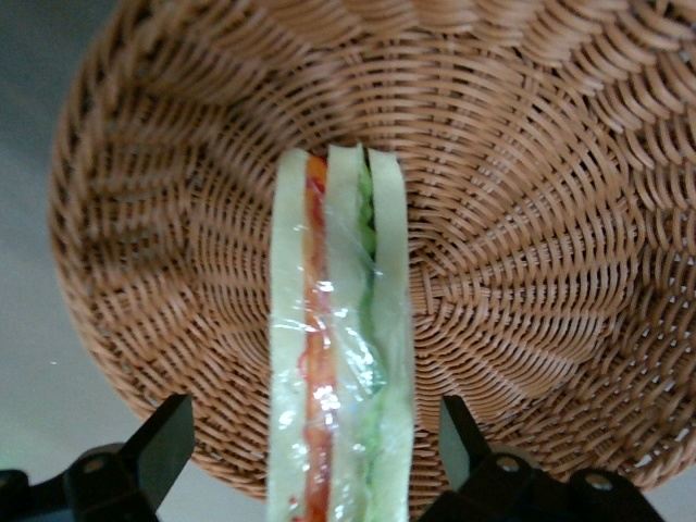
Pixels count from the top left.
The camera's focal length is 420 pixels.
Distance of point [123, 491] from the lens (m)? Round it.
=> 0.09 meters
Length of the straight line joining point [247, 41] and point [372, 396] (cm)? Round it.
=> 13 centimeters
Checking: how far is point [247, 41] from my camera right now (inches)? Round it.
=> 6 inches
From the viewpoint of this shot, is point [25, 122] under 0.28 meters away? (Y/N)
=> Y
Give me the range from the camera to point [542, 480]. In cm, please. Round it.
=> 10 centimeters
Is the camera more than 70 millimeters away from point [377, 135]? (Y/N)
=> Y
